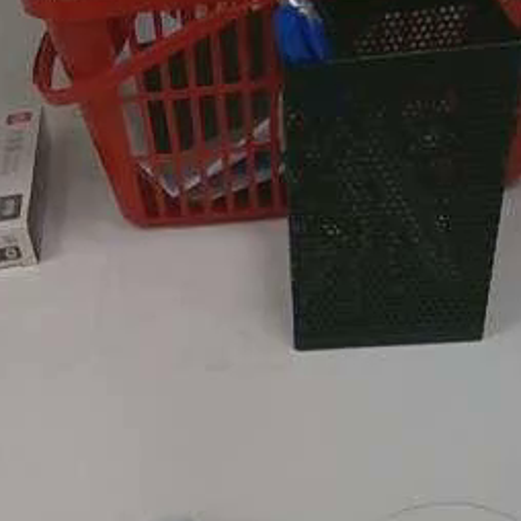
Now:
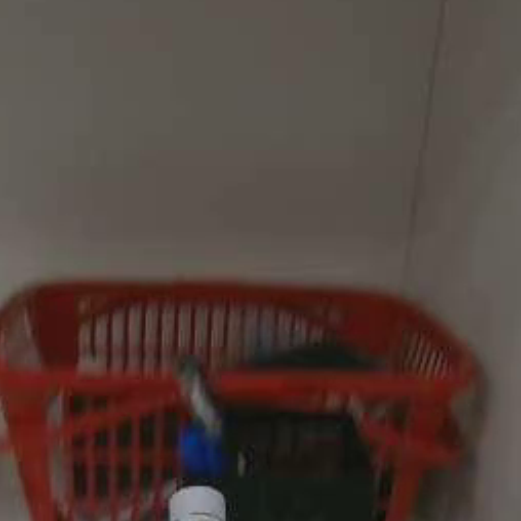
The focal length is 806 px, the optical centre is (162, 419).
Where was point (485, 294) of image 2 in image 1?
out of view
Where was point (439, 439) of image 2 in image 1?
out of view
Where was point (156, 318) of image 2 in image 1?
out of view
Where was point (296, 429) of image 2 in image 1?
[410, 16]
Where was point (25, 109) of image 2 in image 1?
out of view
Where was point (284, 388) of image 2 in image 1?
out of view
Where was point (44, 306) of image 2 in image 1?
out of view
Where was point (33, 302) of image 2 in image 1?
out of view
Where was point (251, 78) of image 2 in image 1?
out of view
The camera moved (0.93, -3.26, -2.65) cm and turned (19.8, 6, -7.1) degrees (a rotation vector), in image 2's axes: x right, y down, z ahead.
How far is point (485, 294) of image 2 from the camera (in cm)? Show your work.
Match in image 1: out of view, so can't triangulate
Depth ≈ 40.2 cm
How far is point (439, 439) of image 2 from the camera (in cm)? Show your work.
Match in image 1: out of view, so can't triangulate
Depth ≈ 40.8 cm
